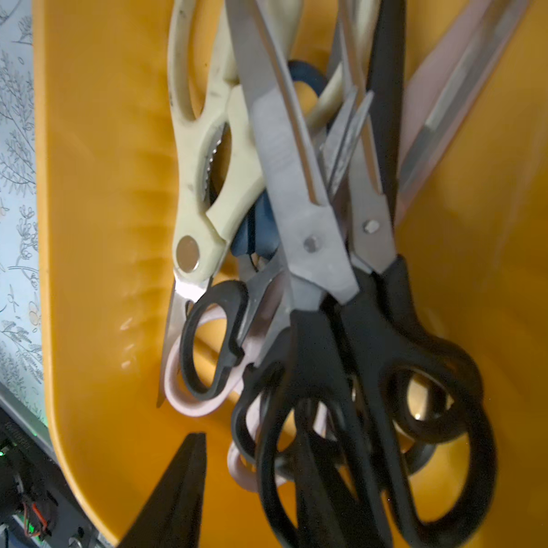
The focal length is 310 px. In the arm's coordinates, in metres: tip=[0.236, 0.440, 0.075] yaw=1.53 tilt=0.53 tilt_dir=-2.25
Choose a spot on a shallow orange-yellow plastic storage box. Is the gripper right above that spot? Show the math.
Shallow orange-yellow plastic storage box: pixel (544, 233)
Going straight down, the gripper lands at: (301, 371)
Offset right in the picture ≈ 0.077 m
Offset up in the picture ≈ 0.062 m
Picture right, in the arm's axes = (cos(yaw), sin(yaw)) = (cos(1.53), sin(1.53)) = (0.041, 0.999)
Picture up, in the arm's axes = (-sin(yaw), cos(yaw)) = (-0.999, 0.041)
Move = offset right × picture right + offset up × picture up = 0.077 × (0.041, 0.999) + 0.062 × (-0.999, 0.041) = (-0.059, 0.079) m
Target = tip + move = (0.236, 0.440) + (-0.059, 0.079) = (0.177, 0.519) m
Distance to move = √((-0.059)² + 0.079²) = 0.099 m
Lined up (within 0.02 m)? 0.099 ≥ 0.02, so no
